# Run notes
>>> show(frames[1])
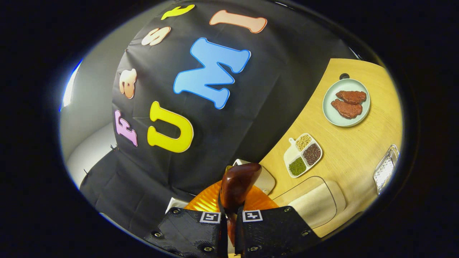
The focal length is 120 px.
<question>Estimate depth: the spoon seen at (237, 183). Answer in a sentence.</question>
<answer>That's 3.0 inches.</answer>
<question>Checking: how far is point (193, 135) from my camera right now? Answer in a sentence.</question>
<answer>It's about 24.7 inches away.</answer>
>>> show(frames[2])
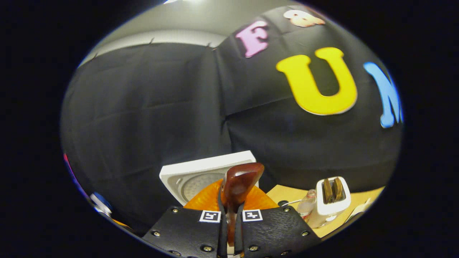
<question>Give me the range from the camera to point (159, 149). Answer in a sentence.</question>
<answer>Its depth is about 29.3 inches.</answer>
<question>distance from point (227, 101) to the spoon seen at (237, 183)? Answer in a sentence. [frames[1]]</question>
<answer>My estimate is 19.3 inches.</answer>
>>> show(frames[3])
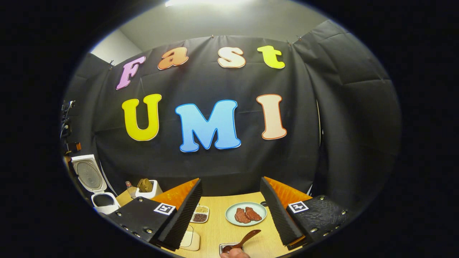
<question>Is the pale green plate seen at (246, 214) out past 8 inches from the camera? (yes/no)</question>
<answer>Yes.</answer>
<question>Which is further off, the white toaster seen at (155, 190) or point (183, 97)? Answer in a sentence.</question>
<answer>That would be point (183, 97).</answer>
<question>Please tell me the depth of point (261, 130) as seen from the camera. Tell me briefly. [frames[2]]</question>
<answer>About 22.4 inches from the camera.</answer>
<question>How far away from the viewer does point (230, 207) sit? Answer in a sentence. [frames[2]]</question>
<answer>Its depth is about 3.2 inches.</answer>
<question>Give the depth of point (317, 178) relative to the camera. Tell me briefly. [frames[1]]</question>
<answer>Roughly 10.2 inches.</answer>
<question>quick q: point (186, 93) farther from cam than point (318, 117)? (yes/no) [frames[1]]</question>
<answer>Yes.</answer>
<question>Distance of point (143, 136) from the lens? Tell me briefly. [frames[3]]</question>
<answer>Estimated at 23.0 inches.</answer>
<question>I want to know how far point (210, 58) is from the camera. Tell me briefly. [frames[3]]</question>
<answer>Maybe 24.8 inches.</answer>
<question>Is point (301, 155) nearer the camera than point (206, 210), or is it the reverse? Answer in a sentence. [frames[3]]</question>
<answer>Point (206, 210) is nearer the lens.</answer>
